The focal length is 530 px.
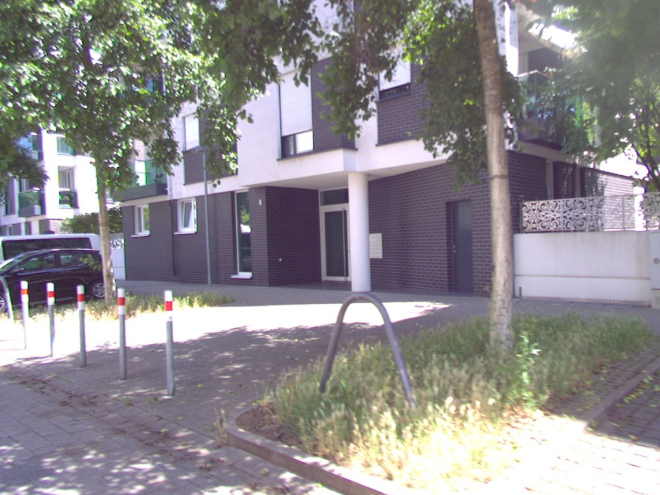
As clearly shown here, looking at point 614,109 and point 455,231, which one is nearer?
point 614,109

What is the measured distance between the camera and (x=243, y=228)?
61.6 ft

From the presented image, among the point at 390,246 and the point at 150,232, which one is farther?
the point at 150,232

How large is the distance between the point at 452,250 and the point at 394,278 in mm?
2639

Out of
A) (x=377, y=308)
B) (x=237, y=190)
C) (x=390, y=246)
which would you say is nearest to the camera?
(x=377, y=308)

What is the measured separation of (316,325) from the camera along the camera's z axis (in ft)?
28.6

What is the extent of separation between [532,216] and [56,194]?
27.4m

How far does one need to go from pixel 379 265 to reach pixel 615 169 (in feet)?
24.8

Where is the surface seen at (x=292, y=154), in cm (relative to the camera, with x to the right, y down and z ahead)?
(-99, -248, 1492)

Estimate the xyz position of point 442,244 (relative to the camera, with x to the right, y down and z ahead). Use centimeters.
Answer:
(268, -7, 1245)

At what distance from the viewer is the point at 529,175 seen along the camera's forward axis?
11.2 metres

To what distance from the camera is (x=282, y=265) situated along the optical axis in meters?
17.0

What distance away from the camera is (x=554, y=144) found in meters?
11.7

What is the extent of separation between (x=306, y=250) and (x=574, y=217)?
8447 mm

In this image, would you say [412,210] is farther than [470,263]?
Yes

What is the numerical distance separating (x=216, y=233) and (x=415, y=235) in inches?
306

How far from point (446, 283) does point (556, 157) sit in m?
3.88

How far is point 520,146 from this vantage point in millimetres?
6593

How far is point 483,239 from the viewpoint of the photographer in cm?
1113

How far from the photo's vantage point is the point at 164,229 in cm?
2123

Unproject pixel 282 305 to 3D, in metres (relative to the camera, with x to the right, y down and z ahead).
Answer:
(-1.00, 1.21, 11.73)

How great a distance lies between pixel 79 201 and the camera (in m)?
31.2

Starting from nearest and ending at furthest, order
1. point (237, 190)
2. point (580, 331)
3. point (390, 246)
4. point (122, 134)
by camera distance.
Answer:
point (580, 331)
point (122, 134)
point (390, 246)
point (237, 190)
